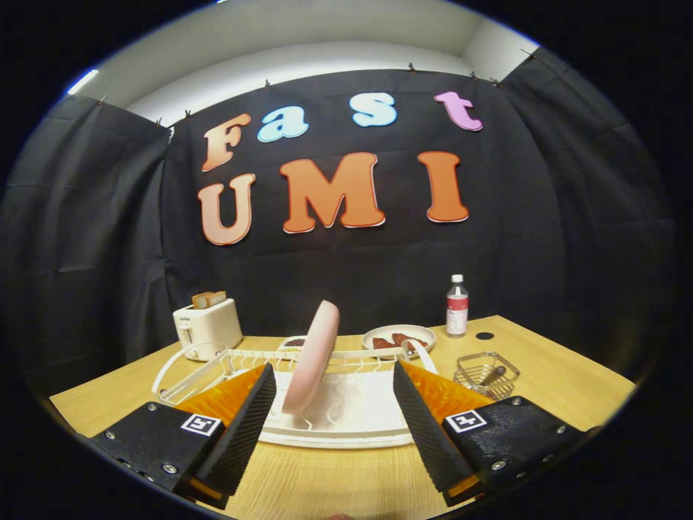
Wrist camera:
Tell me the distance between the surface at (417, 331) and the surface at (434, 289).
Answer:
They're about 217 millimetres apart.
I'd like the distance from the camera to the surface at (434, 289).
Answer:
Maybe 783 millimetres.
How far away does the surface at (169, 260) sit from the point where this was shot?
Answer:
Maybe 866 millimetres.
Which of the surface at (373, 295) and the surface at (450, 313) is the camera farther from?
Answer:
The surface at (373, 295) is more distant.
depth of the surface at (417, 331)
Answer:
630 millimetres, roughly.
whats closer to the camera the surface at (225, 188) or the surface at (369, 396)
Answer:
The surface at (369, 396), by the look of it.
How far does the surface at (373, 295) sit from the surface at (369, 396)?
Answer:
481 millimetres or so.
